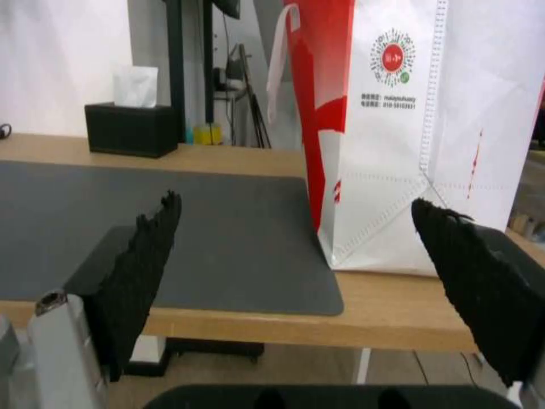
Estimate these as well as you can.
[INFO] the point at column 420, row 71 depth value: 0.298 metres
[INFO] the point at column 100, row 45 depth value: 0.845 metres
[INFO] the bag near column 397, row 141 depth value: 0.314 metres
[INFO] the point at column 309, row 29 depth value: 0.346 metres
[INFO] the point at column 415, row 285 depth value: 0.351 metres
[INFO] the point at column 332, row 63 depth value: 0.322 metres
